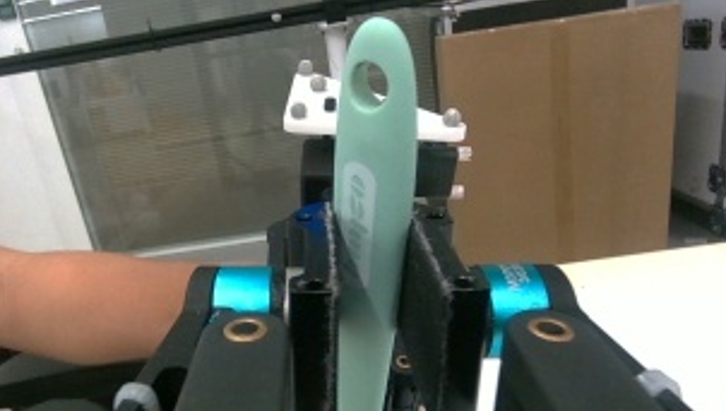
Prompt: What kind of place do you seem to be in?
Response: It looks like an indoor workspace or lab, with a pale table surface and equipment around.

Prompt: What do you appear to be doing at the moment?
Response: I appear to be gripping a green-handled utensil or tool between my jaws.

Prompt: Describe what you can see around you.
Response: A pale green handle with a hole near its top stands upright between two black gripper jaws, which have shiny blue parts on either side. Behind it are a white bracket with small grey balls, a large brown cardboard panel and a grey screened or glass-like panel. Part of a person's bare arm shows at the left, and a pale surface is at the right.

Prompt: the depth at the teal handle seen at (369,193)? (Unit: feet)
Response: 0.3

